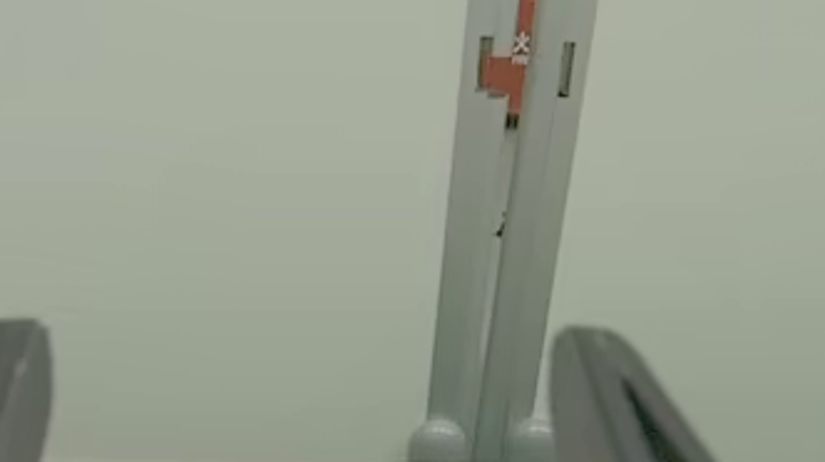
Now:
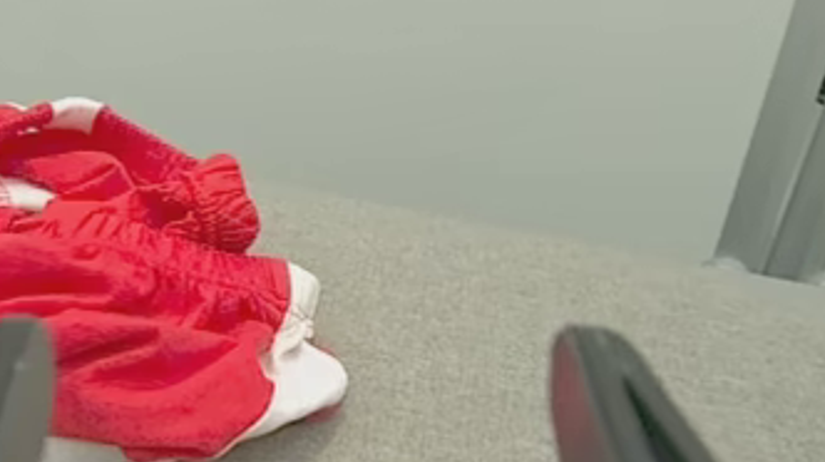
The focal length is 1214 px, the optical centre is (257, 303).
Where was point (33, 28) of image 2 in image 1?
out of view
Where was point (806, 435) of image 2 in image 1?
out of view
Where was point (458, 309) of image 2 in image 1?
out of view
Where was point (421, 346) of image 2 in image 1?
out of view
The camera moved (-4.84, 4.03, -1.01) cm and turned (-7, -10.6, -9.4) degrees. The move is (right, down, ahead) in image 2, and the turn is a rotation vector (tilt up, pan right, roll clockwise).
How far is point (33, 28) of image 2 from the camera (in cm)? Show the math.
Match in image 1: out of view, so can't triangulate
Depth by eye ≈ 81.3 cm
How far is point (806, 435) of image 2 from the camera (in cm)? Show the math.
Match in image 1: out of view, so can't triangulate
Depth by eye ≈ 37.2 cm
